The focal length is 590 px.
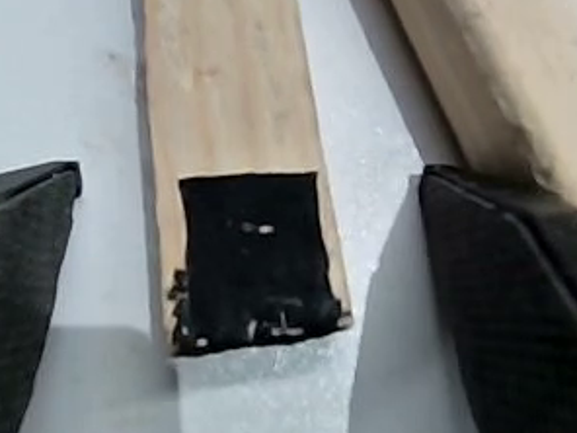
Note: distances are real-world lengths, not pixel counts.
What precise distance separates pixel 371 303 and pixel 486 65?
42 millimetres

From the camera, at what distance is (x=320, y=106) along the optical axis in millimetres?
108

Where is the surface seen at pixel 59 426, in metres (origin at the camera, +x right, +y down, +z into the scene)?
(-0.034, 0.031, 0.089)

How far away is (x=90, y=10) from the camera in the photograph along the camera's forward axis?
0.109m

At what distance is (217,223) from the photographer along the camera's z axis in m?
0.086

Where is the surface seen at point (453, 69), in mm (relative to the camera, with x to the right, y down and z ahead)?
(28, -25, 99)

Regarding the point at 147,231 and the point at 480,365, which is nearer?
the point at 480,365

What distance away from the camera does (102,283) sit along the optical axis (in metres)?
0.096

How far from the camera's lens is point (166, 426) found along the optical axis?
9.1 centimetres

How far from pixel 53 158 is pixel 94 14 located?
0.099 feet

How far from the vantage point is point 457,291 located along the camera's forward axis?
0.084m

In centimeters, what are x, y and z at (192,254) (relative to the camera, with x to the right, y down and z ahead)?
(-1.4, 0.5, 8.5)

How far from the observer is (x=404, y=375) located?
0.095m

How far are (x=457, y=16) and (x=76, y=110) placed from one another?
68mm

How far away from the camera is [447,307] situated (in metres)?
0.094

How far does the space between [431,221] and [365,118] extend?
0.023 metres

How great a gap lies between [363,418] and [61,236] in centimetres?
5.4

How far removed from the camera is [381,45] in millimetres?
112

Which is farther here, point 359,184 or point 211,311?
point 359,184

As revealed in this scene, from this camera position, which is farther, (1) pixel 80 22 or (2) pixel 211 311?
(1) pixel 80 22
